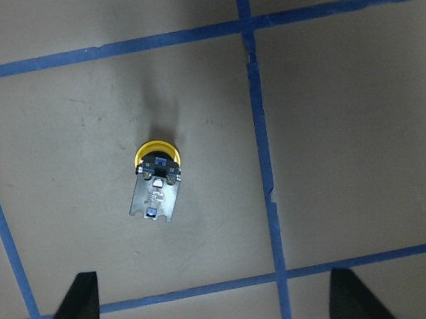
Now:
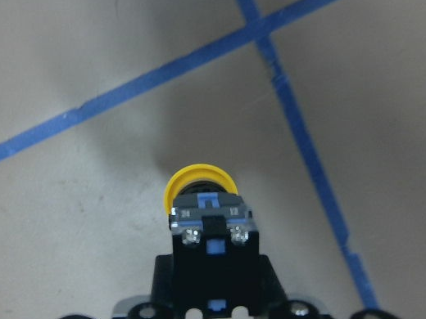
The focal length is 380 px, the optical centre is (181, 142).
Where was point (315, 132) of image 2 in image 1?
[266, 111]
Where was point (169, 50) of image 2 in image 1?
[177, 22]
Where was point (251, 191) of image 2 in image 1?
[210, 141]
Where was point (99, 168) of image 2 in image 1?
[103, 97]
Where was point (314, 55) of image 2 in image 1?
[281, 54]
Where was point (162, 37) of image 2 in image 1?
[175, 11]
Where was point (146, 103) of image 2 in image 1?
[150, 57]
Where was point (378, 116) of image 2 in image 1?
[313, 111]
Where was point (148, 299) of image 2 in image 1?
on the gripper
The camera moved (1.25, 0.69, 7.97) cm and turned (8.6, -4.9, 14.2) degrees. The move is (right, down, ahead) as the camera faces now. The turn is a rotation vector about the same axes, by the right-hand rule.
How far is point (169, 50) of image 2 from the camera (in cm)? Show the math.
Match in image 1: (177, 22)
Lens distortion: small
Corrected for the turn = (177, 22) rotated by (-8.6, 4.9, -14.2) degrees = (187, 82)
Shift in y = 82 - 50 = 32 px
Pixels from centre = 82 - 142 = -60 px
Depth = (focal length × move down - pixels from centre × move ahead) / shift = (380 × 0.69 - (-60) × 7.97) / 32 = (262.2 - (-478.2)) / 32 = 740.4 / 32 = 23.1 cm
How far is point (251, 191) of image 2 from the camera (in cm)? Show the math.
Match in image 1: (210, 141)
Lens distortion: small
Corrected for the turn = (210, 141) rotated by (-8.6, 4.9, -14.2) degrees = (249, 187)
Shift in y = 187 - 191 = -4 px, too small to triangulate
Estimated depth ≈ 24.4 cm
